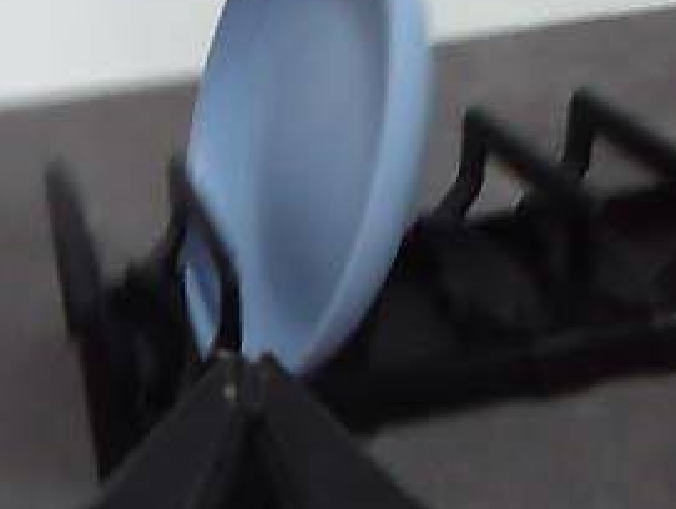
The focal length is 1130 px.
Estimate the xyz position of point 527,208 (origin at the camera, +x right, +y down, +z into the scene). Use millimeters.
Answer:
(86, -21, 522)

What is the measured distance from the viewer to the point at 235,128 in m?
0.479

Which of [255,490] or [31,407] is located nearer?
[255,490]

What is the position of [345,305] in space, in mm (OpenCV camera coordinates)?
(2, 15, 346)

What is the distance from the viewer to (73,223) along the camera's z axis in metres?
0.416

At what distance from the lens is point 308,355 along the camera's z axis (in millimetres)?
368

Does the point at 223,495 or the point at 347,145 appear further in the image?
the point at 347,145

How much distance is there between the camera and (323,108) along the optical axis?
43.5cm

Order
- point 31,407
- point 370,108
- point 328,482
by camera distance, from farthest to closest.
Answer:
point 31,407 > point 370,108 > point 328,482

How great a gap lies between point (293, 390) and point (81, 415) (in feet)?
1.085

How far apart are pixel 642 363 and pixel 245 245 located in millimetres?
159

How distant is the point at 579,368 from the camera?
1.445 ft

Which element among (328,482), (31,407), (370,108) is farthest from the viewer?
(31,407)

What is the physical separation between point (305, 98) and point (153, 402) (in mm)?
133

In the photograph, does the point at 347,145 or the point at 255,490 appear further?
the point at 347,145

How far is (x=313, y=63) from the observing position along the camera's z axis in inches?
17.53

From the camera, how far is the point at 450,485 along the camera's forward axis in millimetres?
397

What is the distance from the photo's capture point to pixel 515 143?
0.470 metres

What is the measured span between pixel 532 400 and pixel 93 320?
17.1 centimetres

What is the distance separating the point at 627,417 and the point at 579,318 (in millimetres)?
39

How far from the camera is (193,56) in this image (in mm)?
757

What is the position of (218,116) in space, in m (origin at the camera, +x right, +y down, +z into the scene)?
(-0.051, -0.060, 0.482)
